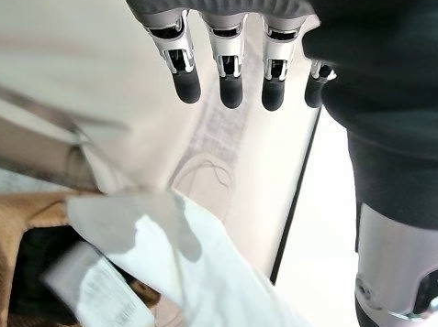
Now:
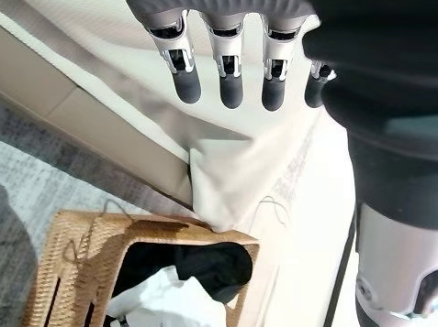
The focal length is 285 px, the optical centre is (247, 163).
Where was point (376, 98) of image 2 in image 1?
on the gripper
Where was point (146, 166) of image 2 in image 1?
[33, 153]
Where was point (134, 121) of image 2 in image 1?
[6, 114]
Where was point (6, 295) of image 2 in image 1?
out of view
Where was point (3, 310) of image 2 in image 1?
out of view
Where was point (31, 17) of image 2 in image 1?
out of view
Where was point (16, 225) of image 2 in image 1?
out of view
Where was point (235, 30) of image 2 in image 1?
on the gripper
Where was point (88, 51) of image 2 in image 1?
out of view
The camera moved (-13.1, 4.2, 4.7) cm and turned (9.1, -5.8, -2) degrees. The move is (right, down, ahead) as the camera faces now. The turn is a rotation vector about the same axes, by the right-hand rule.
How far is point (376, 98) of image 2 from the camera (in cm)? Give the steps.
In image 1: it moves with the camera, so can't triangulate
Estimated depth ≈ 6.2 cm
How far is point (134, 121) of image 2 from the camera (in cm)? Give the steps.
In image 1: (6, 114)
Lens distortion: small
With the camera's turn undone = (6, 114) rotated by (-9.1, 5.8, 2) degrees = (56, 155)
Shift in x = 56 − 134 = -78 px
Pixels from centre = 56 − 247 = -191 px
Depth = (focal length × move right − pixels from centre × move ahead) / shift = (285 × (-13.1) − (-191) × 4.7) / (-78) = (-3733.5 − (-897.7)) / (-78) = -2835.8 / (-78) = 36.4 cm
